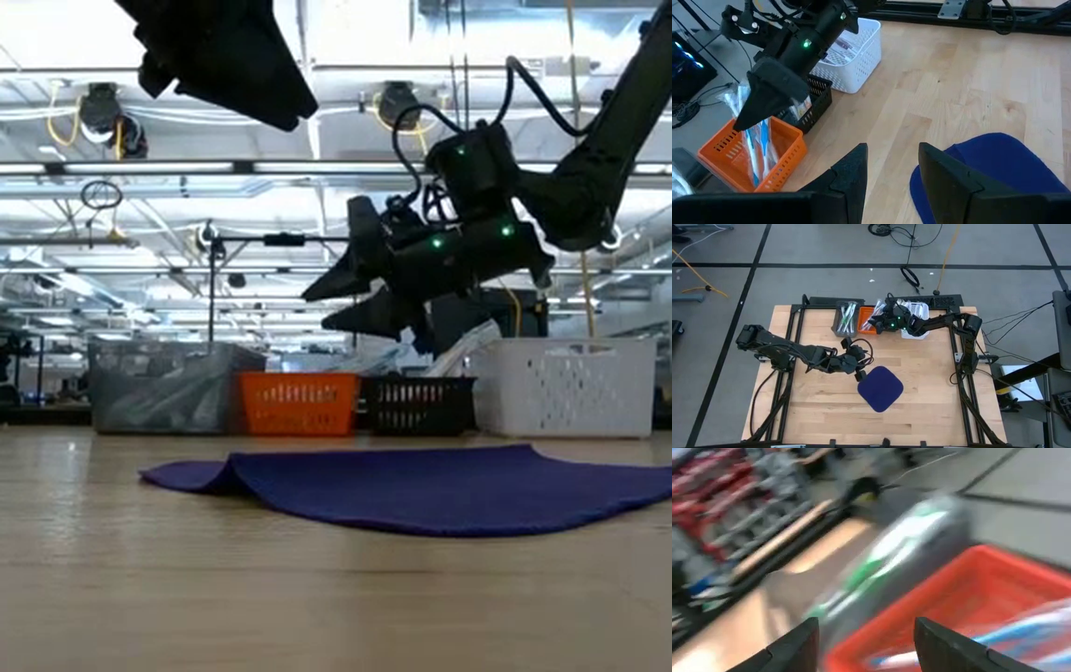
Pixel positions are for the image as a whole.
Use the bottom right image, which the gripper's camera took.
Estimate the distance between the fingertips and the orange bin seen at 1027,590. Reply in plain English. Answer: My estimate: 0.131 m.
